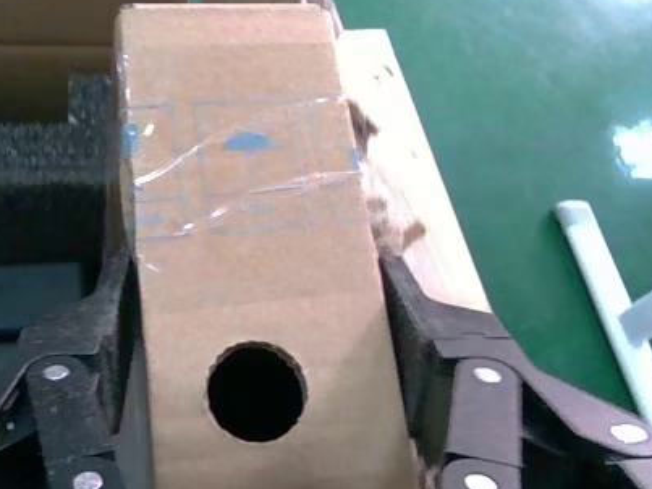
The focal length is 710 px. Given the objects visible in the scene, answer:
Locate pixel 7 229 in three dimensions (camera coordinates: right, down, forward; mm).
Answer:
(-177, -9, 371)

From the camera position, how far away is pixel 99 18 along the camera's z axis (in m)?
0.38

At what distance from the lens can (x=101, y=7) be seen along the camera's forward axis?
371 mm

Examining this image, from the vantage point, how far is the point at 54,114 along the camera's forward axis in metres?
0.43

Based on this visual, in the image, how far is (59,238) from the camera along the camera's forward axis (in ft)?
1.28

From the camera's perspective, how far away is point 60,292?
0.41 m

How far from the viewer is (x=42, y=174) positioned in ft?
1.15

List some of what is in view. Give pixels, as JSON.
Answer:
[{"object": "box", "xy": [253, 313]}]

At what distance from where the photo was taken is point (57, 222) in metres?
0.38

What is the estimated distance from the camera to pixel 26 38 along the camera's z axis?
1.234 ft
